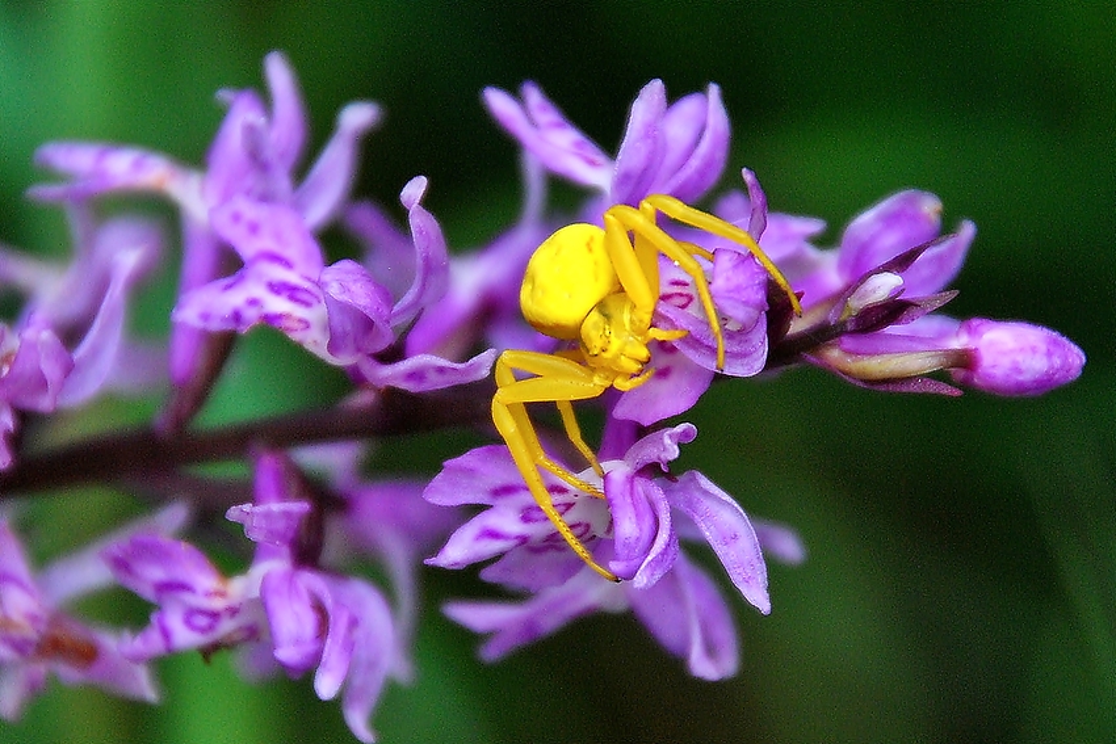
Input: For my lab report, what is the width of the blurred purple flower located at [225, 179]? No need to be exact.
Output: 2 cm
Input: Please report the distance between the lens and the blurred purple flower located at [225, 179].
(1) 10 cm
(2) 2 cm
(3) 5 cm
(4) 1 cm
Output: 1
